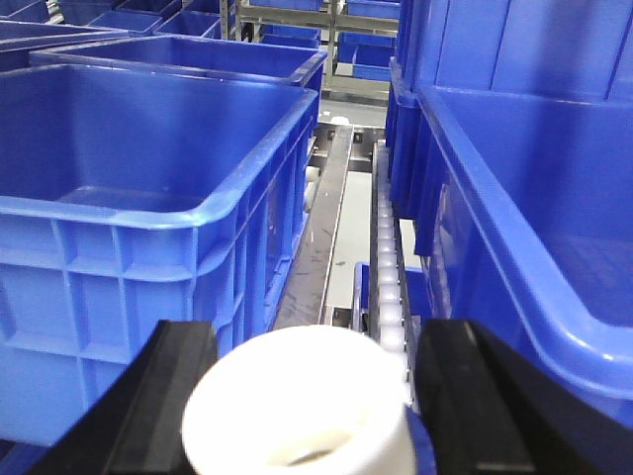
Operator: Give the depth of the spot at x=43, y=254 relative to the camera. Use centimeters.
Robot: About 22.4 cm
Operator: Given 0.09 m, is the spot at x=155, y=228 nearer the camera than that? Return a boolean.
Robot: False
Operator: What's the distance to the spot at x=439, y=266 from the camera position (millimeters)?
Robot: About 453 mm
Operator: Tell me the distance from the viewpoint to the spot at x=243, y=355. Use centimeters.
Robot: About 9.5 cm
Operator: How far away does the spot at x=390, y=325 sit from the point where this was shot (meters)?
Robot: About 0.472 m
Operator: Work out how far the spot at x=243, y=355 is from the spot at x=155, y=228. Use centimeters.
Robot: About 12.7 cm
